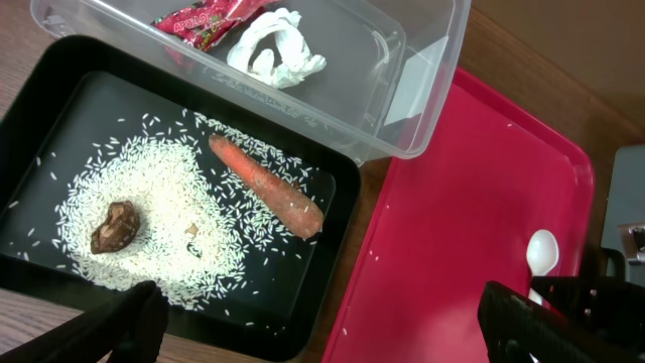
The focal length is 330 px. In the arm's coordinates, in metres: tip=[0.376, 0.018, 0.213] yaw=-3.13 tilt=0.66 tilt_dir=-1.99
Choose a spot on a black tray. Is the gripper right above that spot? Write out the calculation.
Black tray: at (93, 86)
Spot straight below the gripper: (246, 249)
Error right in the picture ≈ -0.136 m
Error up in the picture ≈ 0.141 m
Picture right, in the arm's axes = (cos(yaw), sin(yaw)) = (cos(-3.13), sin(-3.13)) = (-1.000, -0.012)
Picture up, in the arm's axes = (-sin(yaw), cos(yaw)) = (0.012, -1.000)
Move = error right × picture right + error up × picture up = -0.136 × (-1.000, -0.012) + 0.141 × (0.012, -1.000) = (0.138, -0.139) m
New position = tip + move = (0.376, 0.018) + (0.138, -0.139) = (0.514, -0.121) m
Length of the move = √(0.138² + (-0.139)²) = 0.196 m
Lined up (within 0.02 m)? 0.196 ≥ 0.02, so no
